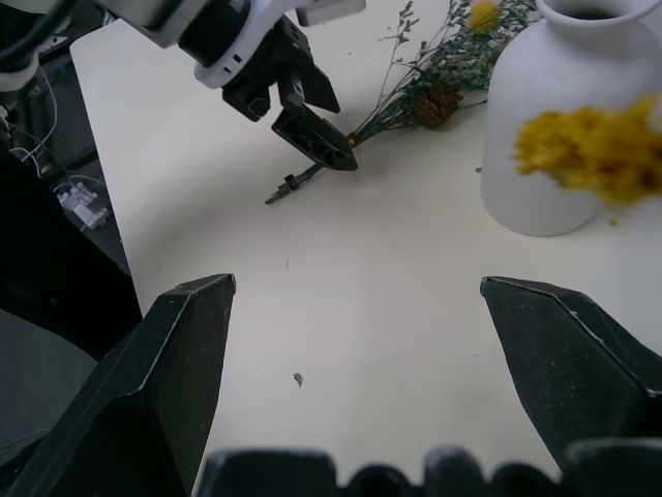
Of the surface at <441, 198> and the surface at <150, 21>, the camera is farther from the surface at <441, 198>.
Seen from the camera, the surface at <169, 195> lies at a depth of 361 mm.
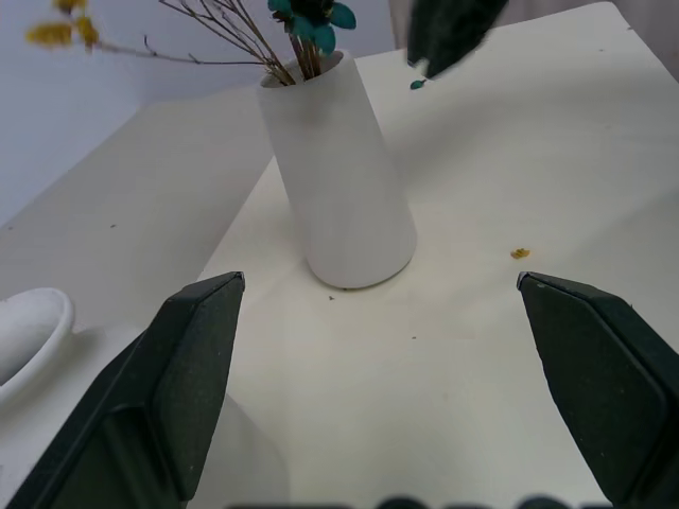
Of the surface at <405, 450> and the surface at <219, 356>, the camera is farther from the surface at <405, 450>.
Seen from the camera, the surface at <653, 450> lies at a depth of 61 mm.
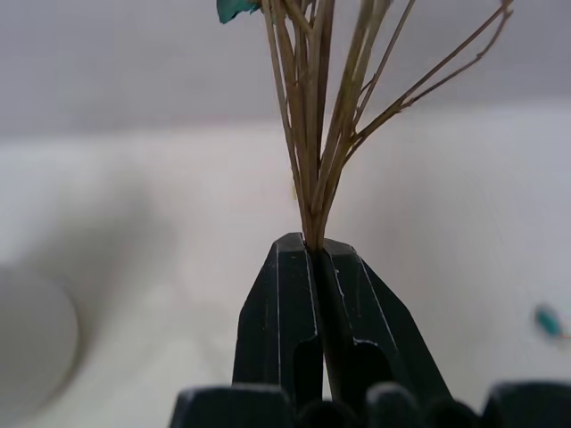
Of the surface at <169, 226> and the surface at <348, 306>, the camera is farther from the surface at <169, 226>.
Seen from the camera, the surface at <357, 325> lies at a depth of 63 mm.
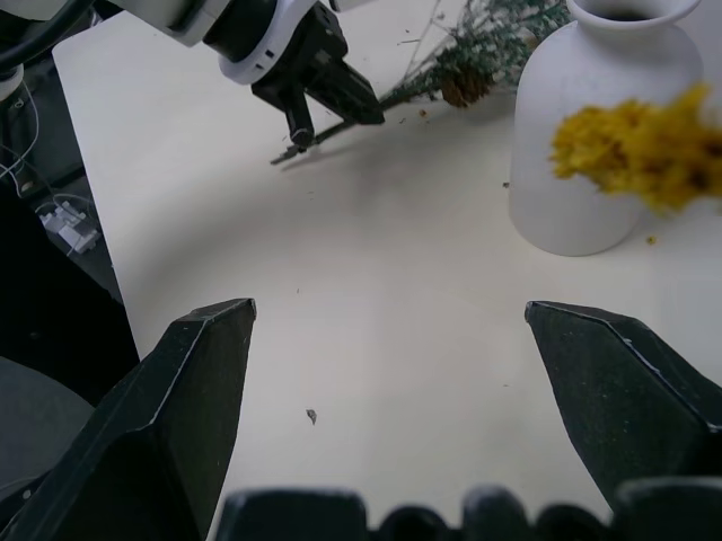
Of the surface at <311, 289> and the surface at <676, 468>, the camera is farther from the surface at <311, 289>.
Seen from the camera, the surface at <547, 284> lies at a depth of 271 mm.
